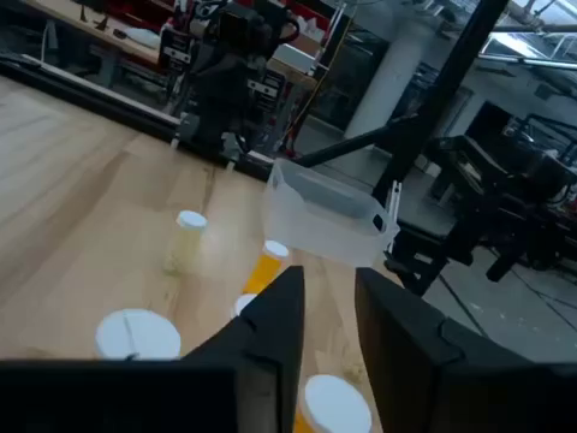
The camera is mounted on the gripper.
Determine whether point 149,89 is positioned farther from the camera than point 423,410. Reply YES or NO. YES.
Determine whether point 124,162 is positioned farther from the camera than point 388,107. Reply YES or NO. NO.
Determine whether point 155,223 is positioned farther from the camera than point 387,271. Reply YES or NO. NO.
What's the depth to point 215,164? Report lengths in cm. 71.5
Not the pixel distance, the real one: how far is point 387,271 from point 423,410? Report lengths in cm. 60.3
